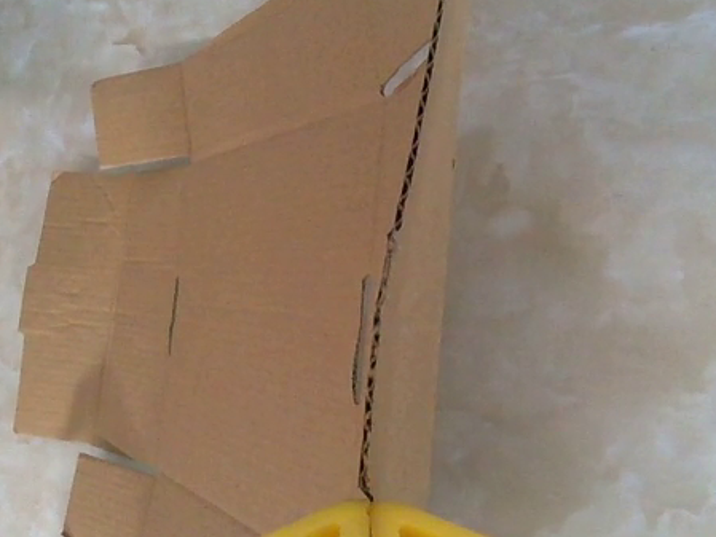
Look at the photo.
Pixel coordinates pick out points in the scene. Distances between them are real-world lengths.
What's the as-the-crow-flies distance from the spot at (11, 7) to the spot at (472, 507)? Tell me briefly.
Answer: About 43.5 centimetres apart.
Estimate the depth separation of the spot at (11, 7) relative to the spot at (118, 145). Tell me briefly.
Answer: Roughly 11.2 centimetres.
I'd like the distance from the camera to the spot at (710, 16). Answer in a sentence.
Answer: Its depth is about 24.6 centimetres.
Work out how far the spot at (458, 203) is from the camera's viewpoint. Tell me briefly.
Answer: Looks like 27.4 centimetres.
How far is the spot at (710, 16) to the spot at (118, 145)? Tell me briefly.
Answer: Just about 27.2 centimetres.
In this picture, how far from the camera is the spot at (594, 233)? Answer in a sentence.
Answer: The spot at (594, 233) sits about 24.8 centimetres away.
